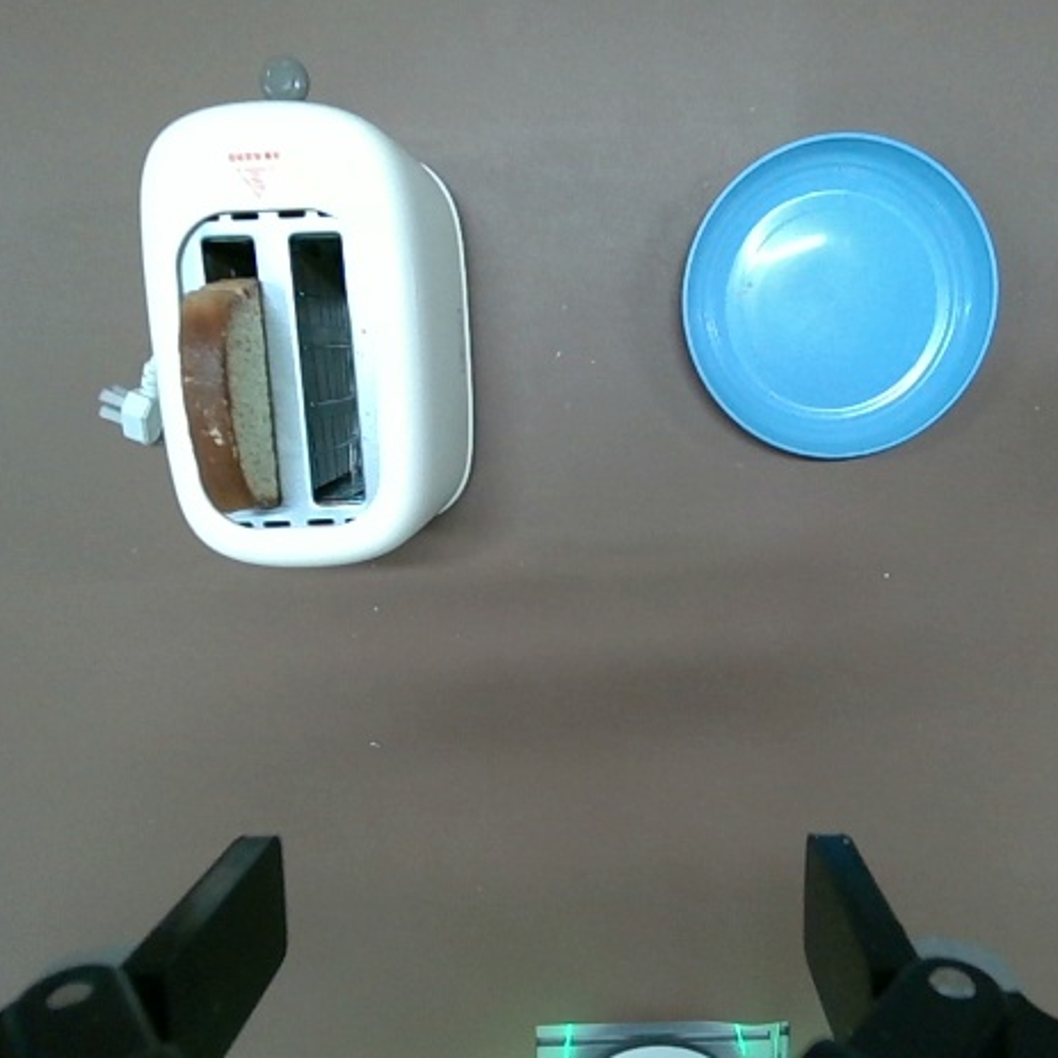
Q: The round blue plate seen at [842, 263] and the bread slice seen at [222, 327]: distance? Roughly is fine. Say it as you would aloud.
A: Thirty-eight centimetres.
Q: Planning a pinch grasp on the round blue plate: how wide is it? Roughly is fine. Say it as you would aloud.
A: Twenty centimetres.
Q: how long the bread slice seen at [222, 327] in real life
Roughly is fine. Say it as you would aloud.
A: Ten centimetres.
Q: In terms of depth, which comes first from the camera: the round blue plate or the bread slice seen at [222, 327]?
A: The bread slice.
